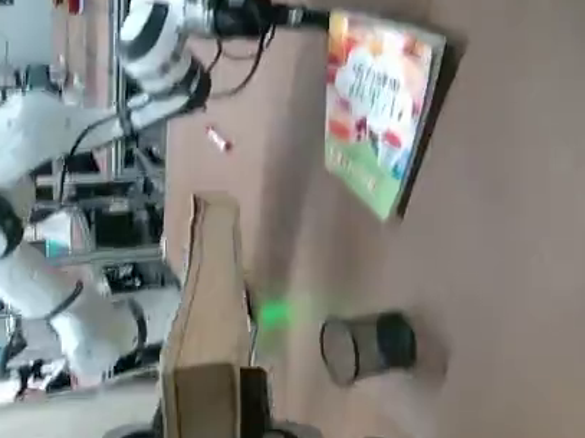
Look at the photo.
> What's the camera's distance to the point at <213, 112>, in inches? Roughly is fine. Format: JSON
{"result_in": 54}
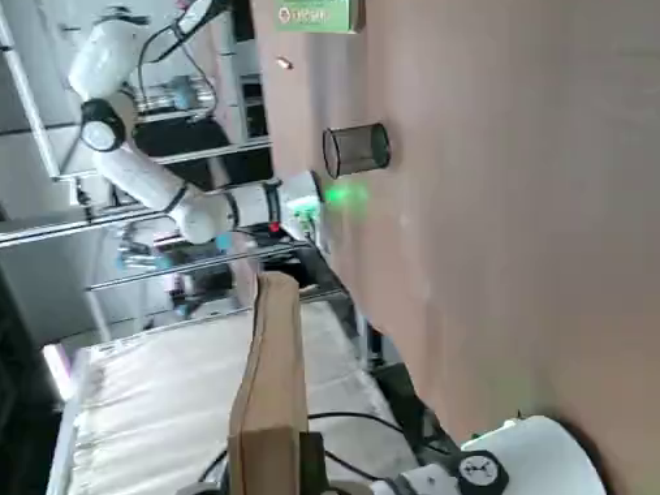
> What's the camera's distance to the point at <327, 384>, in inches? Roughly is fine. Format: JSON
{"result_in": 76}
